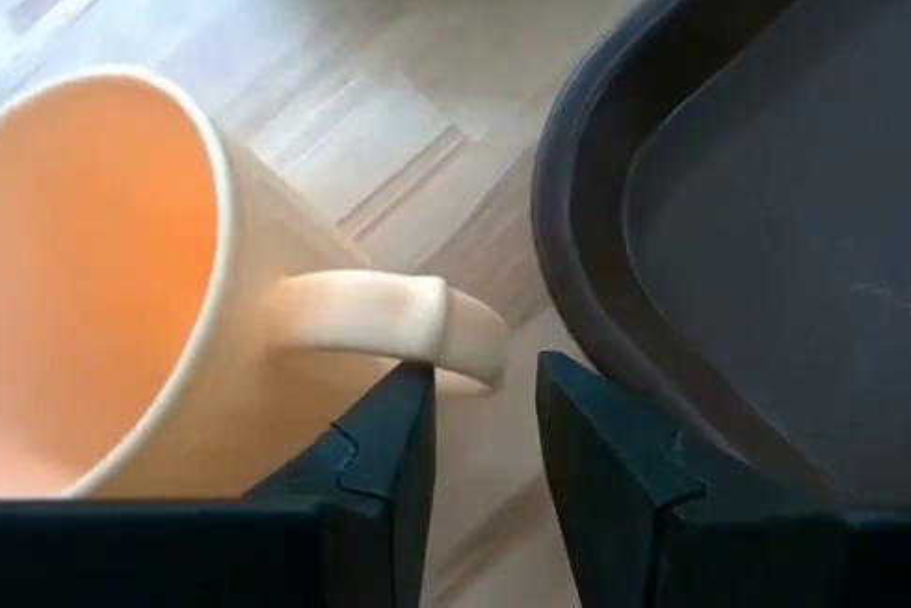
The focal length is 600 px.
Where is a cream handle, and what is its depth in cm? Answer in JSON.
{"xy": [382, 313], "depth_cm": 10.0}
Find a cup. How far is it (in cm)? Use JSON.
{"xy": [129, 326], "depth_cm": 15.3}
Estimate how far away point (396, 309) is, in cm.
10.0
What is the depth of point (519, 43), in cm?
19.5
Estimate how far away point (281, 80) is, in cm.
22.5
